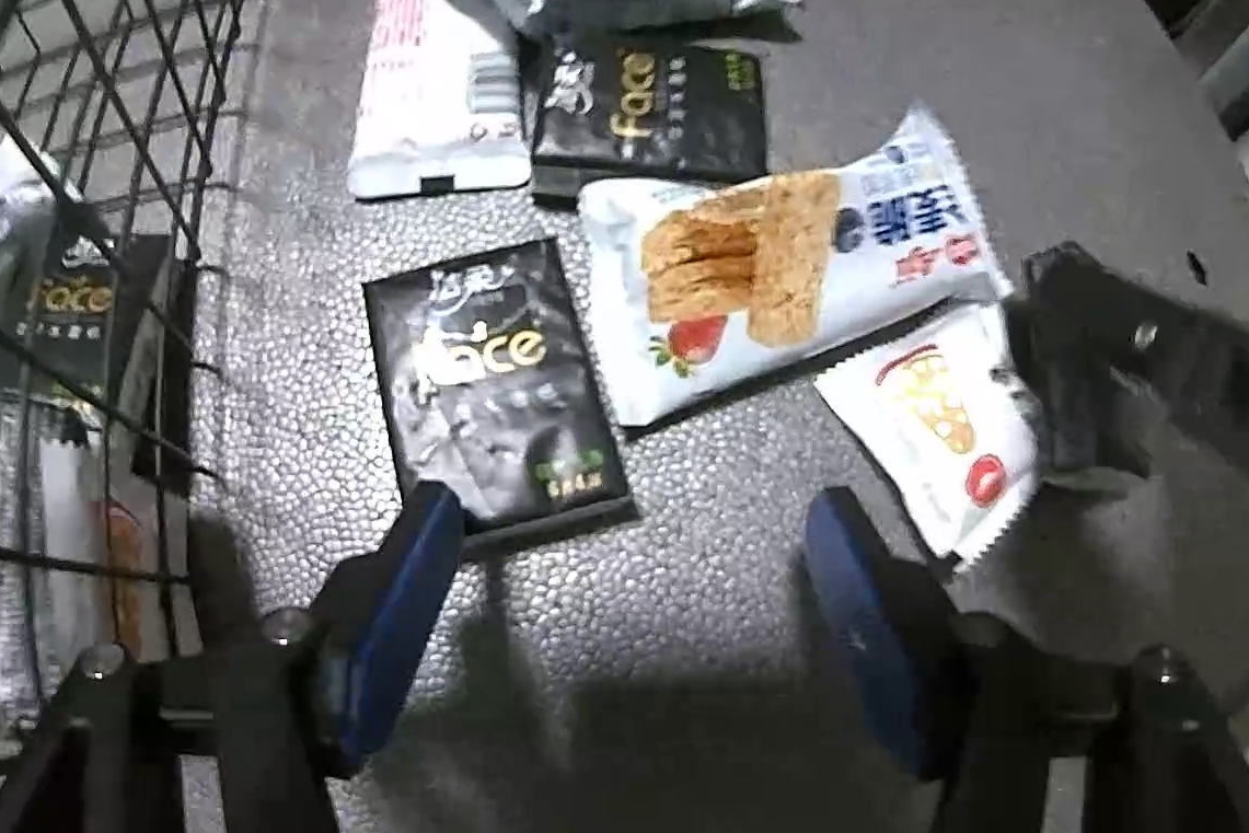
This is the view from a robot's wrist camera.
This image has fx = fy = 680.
So how far is the long white packet located at <439, 104> from the white printed packet located at <938, 405>? Answer: Approx. 156mm
From this photo, how wide is the dark tissue pack located at <494, 411>? Answer: Approx. 46mm
How far does the white printed packet located at <938, 405> lie from the point of view of this shot? Answer: Approx. 158mm
